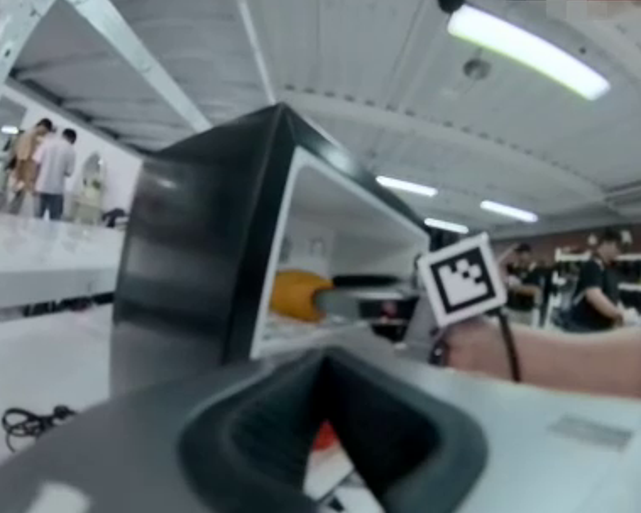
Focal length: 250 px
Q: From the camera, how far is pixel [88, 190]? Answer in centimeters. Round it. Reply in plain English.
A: In camera coordinates, pixel [88, 190] has a depth of 272 centimeters.
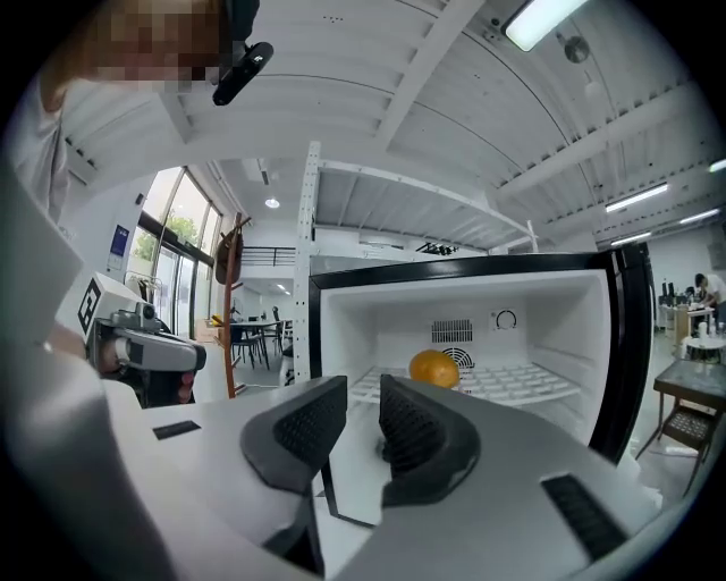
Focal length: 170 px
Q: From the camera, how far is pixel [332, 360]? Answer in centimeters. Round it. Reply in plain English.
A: In camera coordinates, pixel [332, 360] has a depth of 22 centimeters.
